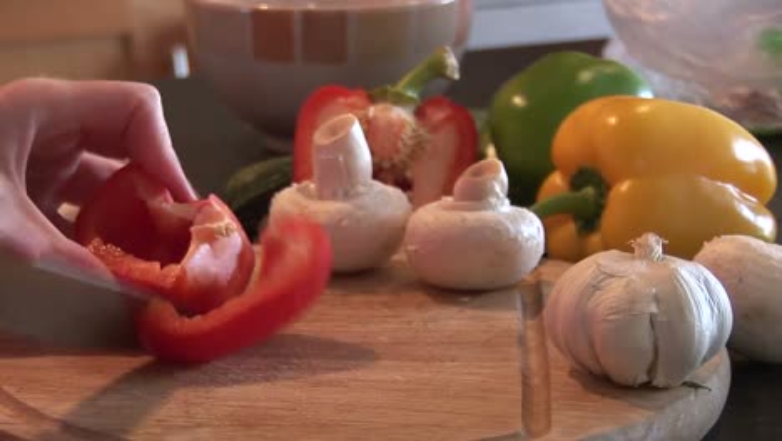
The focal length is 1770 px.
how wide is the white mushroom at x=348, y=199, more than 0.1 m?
No.
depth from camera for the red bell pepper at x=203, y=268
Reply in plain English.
The red bell pepper at x=203, y=268 appears at a camera distance of 0.595 m.
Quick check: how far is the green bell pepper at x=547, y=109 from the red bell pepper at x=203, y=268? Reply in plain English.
distance from the green bell pepper at x=547, y=109 to the red bell pepper at x=203, y=268 is roughly 0.223 m
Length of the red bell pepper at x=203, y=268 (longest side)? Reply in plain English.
Judging from the image, the red bell pepper at x=203, y=268 is about 0.082 m long.
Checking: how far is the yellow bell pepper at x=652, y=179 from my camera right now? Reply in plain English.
From the lens, the yellow bell pepper at x=652, y=179 is about 0.662 m away.
